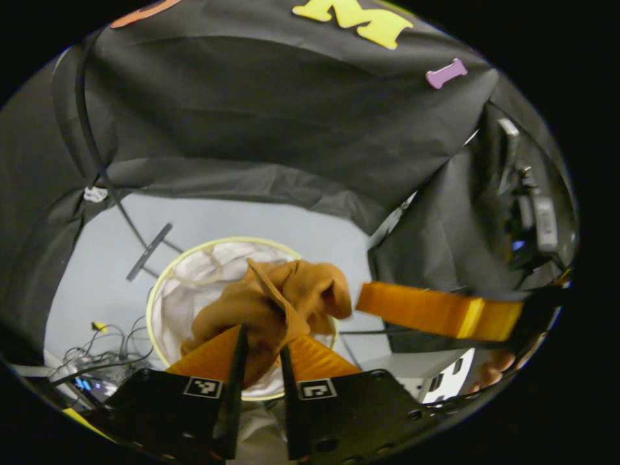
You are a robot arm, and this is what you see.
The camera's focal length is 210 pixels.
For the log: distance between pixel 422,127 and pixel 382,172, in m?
~0.321 m
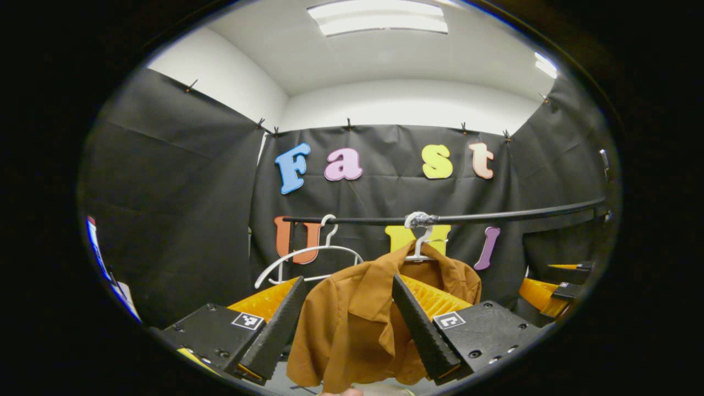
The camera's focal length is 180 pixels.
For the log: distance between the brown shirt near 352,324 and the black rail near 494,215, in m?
~0.308 m
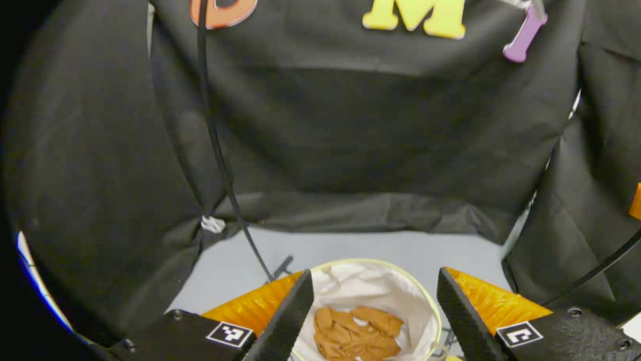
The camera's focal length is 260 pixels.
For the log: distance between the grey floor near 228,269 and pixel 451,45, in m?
~1.365 m
